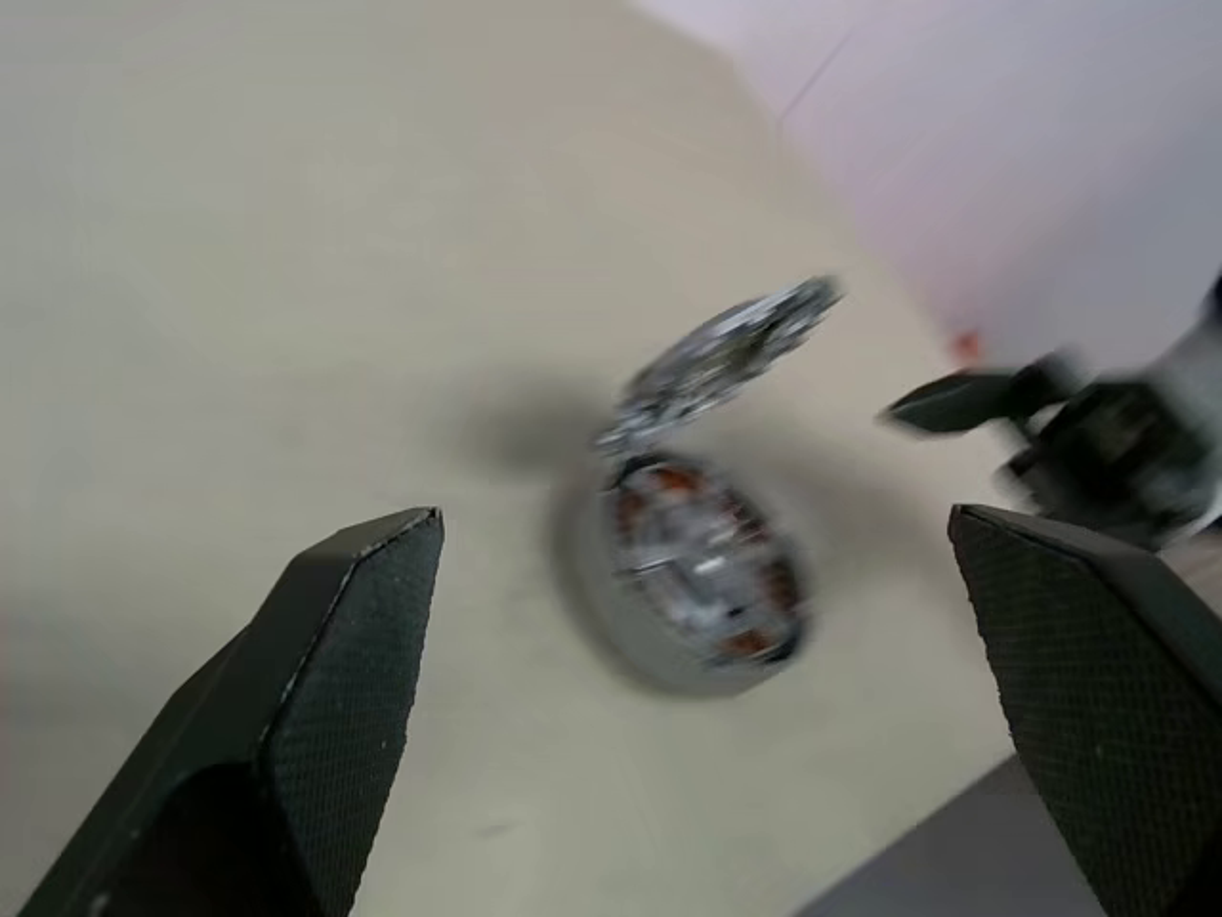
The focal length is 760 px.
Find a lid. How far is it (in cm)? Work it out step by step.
Location: (736, 344)
Endpoints: (598, 444), (833, 280)
Span in pixels = sqrt((833 - 598)^2 + (444 - 280)^2) = 287 px
Actual span: about 8.9 cm
Distance = focal length * actual span / span in pixels = 760 * 8.9 / 287 = 23.6 cm
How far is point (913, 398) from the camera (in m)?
0.28
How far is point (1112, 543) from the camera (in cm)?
7.8
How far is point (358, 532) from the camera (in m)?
0.09
